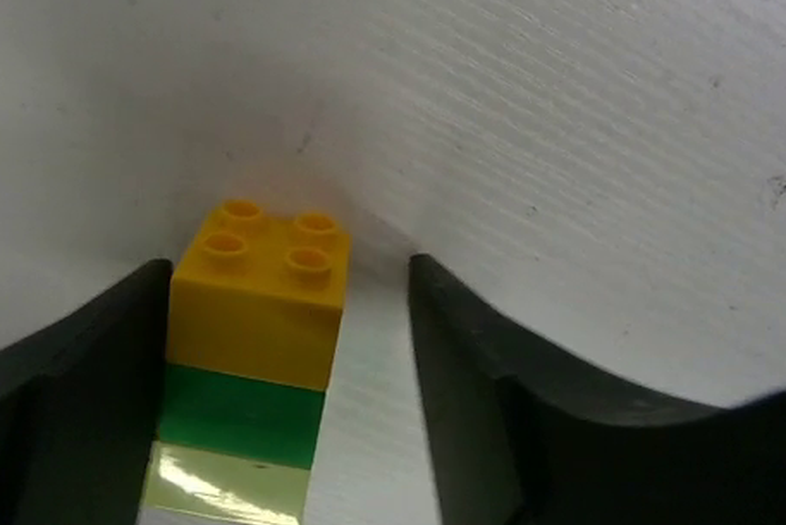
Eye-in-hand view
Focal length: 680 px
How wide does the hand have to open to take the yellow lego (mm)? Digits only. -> 31
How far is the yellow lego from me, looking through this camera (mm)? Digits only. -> 126
